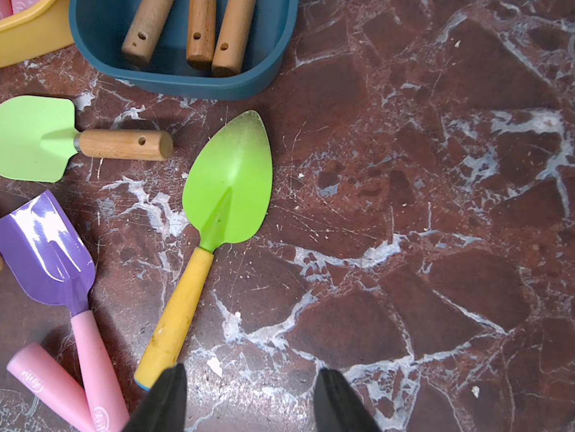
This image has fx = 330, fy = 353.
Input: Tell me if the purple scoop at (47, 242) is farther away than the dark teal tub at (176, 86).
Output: yep
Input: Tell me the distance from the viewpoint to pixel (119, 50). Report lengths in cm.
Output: 25.9 cm
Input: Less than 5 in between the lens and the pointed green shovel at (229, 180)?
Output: nope
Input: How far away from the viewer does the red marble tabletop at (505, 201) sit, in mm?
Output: 281 mm
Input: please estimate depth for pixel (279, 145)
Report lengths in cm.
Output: 28.3 cm
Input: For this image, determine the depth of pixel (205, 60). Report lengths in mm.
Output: 251 mm
